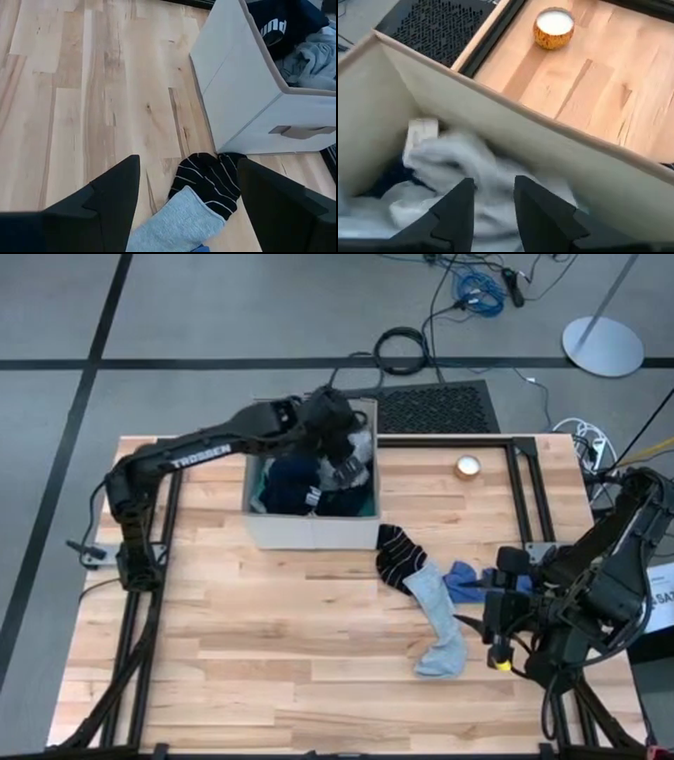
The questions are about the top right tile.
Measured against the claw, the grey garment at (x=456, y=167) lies left.
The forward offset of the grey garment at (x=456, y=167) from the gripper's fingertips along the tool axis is 12.0 cm.
